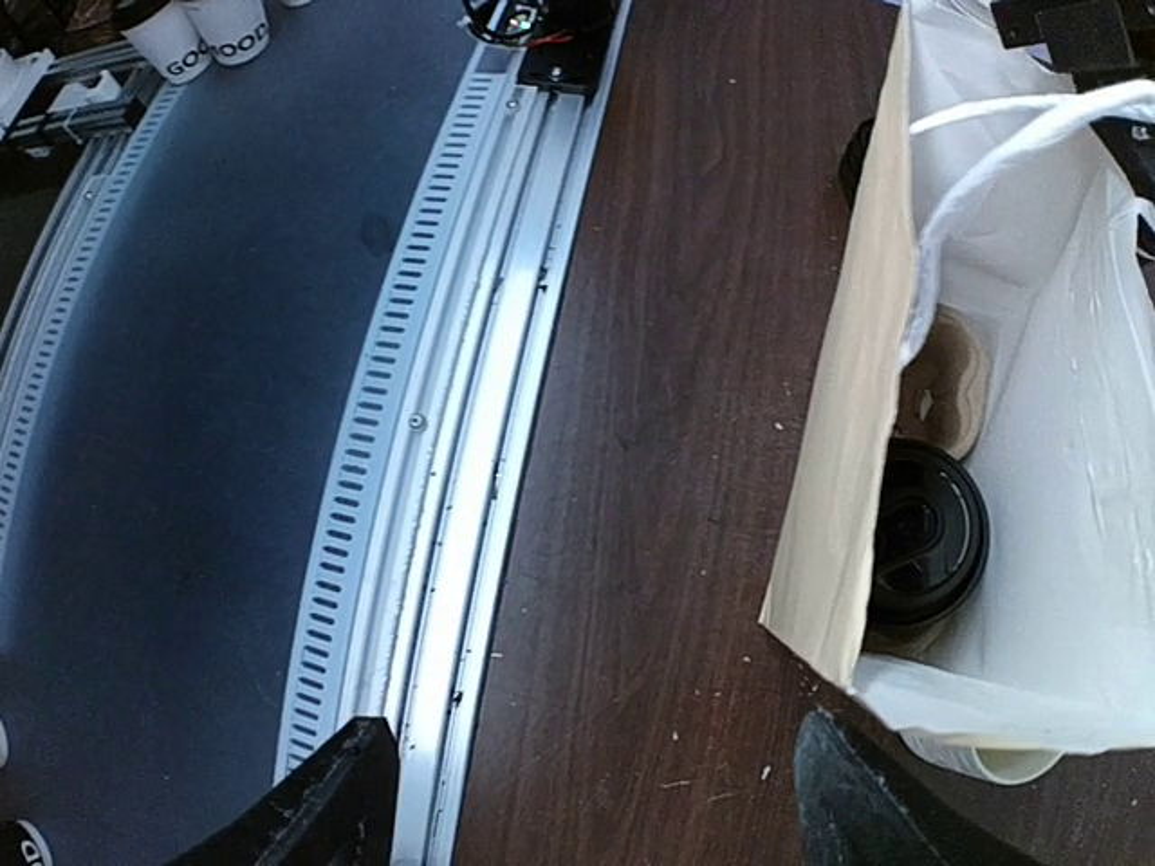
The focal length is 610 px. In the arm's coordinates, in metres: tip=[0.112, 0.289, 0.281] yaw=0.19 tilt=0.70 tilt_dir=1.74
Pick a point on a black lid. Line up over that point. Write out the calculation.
Black lid: pixel (924, 534)
Where the gripper would land: (590, 646)
Gap right in the image ≈ 0.150 m
Gap up in the image ≈ 0.046 m
Image right, in the arm's axes = (cos(yaw), sin(yaw)) = (cos(0.19), sin(0.19)) = (0.982, 0.189)
Image up, in the arm's axes = (-sin(yaw), cos(yaw)) = (-0.189, 0.982)
Move = gap right * image right + gap up * image up = 0.150 * (0.982, 0.189) + 0.046 * (-0.189, 0.982) = (0.139, 0.074) m
Target = tip + move = (0.112, 0.289) + (0.139, 0.074) = (0.251, 0.363) m
Distance to move = sqrt(0.139^2 + 0.074^2) = 0.157 m
Lined up already (within 0.02 m)? 0.157 >= 0.02, so no
